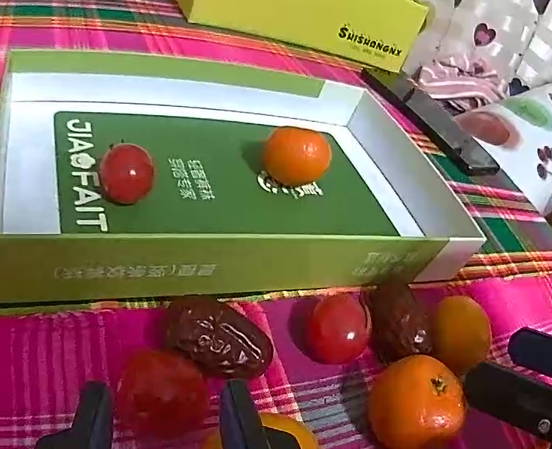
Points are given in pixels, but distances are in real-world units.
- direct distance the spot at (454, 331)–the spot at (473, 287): 0.085 meters.
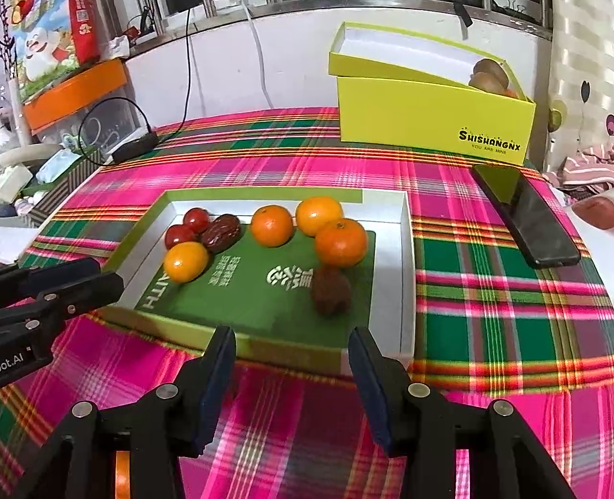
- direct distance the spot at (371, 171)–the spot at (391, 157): 0.047 meters.
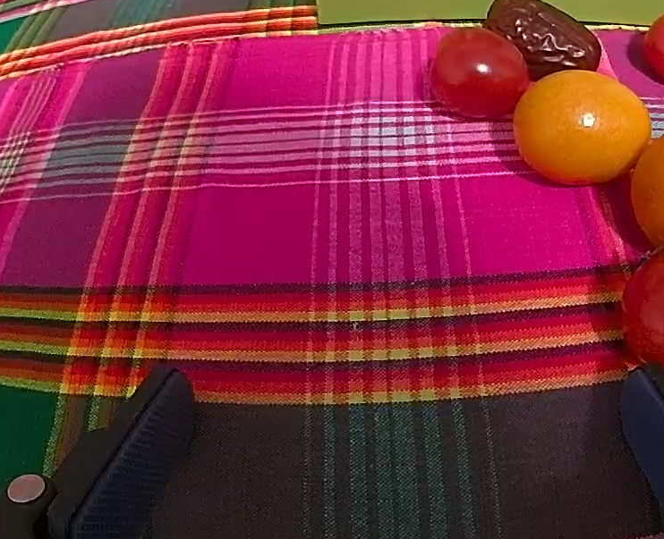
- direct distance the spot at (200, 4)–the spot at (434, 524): 0.216 meters.
